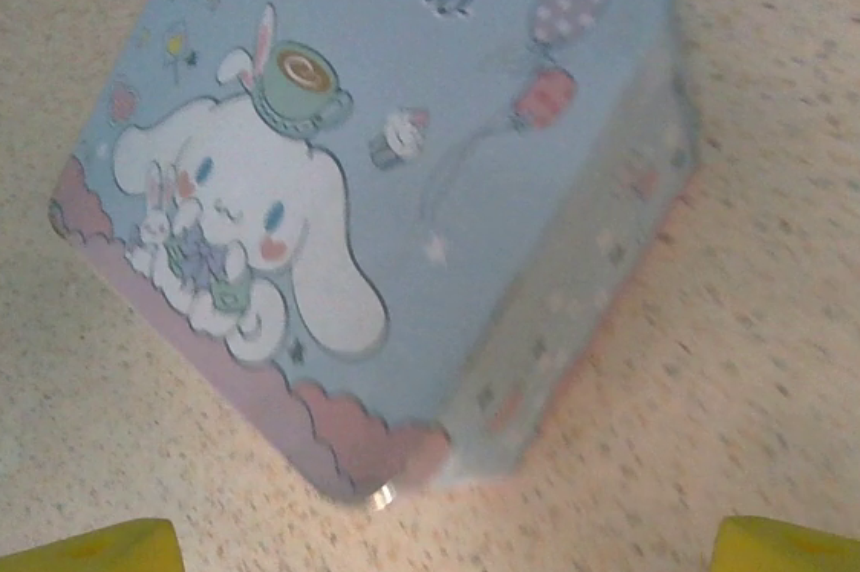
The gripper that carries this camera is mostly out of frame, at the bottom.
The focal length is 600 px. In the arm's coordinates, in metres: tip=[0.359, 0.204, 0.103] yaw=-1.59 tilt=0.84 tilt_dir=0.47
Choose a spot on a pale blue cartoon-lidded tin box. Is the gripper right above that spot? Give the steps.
Pale blue cartoon-lidded tin box: at (377, 178)
Where the gripper would land: (594, 515)
Offset right in the image: about -0.023 m
Offset up in the image: about 0.078 m
Image right, in the arm's axes = (cos(yaw), sin(yaw)) = (cos(-1.59), sin(-1.59)) = (-0.019, -1.000)
Image up, in the arm's axes = (-sin(yaw), cos(yaw)) = (1.000, -0.019)
Move = offset right * image right + offset up * image up = -0.023 * (-0.019, -1.000) + 0.078 * (1.000, -0.019) = (0.078, 0.022) m
New position = tip + move = (0.359, 0.204) + (0.078, 0.022) = (0.437, 0.226) m
Distance to move = sqrt(0.078^2 + 0.022^2) = 0.081 m
Lined up (within 0.02 m)? 0.081 >= 0.02, so no
